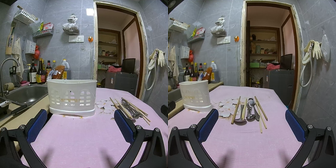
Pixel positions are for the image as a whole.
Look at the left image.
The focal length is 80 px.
The white slotted utensil holder near (71, 96) measures 7.0 in across.
The distance between the lens and the white slotted utensil holder near (71, 96) is 10.5 in.
Along the camera's viewing axis, the pink tablecloth near (79, 135) is 7.4 in out.
